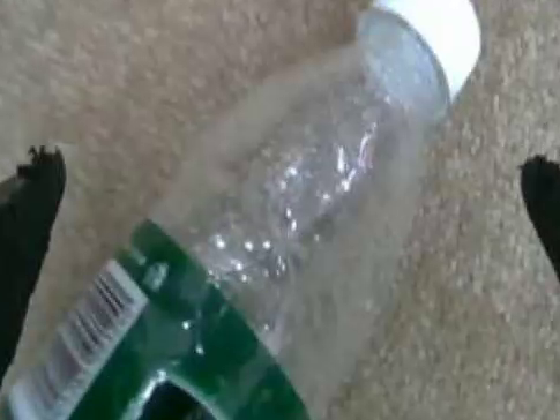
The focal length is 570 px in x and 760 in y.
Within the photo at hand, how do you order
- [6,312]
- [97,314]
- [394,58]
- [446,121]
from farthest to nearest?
1. [446,121]
2. [394,58]
3. [97,314]
4. [6,312]

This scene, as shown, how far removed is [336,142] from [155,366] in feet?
0.223

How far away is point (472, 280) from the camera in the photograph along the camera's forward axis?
0.640 ft

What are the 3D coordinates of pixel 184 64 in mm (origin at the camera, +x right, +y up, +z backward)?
(-31, 35, -178)

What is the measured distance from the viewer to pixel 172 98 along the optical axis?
17.7cm

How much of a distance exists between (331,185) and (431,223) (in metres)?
0.059

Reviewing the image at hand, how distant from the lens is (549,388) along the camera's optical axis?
0.654ft

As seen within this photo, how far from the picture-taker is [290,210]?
0.461 feet

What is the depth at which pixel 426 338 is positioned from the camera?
191 millimetres

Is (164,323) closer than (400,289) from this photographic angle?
Yes

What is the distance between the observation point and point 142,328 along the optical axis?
0.114 meters

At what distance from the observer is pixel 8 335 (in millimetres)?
98

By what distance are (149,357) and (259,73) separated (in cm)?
9.1

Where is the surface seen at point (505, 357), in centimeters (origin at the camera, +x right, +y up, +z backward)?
(7.6, -3.7, -19.6)

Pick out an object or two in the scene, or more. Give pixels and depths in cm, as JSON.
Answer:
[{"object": "bottle", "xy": [239, 278], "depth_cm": 12.6}]

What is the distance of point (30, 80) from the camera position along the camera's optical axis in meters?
0.168

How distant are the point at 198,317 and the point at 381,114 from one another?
7.2 centimetres

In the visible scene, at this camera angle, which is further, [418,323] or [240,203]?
[418,323]
